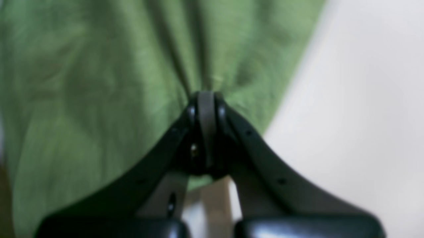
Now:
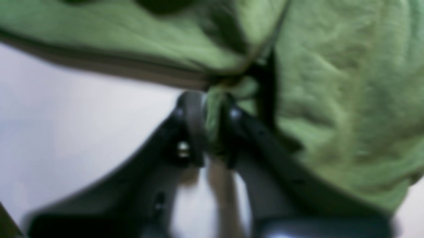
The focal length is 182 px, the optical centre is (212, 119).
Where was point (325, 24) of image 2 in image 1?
out of view
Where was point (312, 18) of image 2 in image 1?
out of view
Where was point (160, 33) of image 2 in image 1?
out of view
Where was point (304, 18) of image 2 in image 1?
out of view
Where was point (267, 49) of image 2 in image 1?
out of view
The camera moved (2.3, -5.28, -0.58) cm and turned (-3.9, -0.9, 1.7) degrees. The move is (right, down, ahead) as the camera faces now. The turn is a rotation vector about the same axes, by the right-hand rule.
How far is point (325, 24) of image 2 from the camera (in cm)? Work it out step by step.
In image 1: out of view, so can't triangulate
Depth by eye ~ 9.5 cm
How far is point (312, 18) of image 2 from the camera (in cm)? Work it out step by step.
In image 1: out of view, so can't triangulate
Depth by eye ~ 9.5 cm
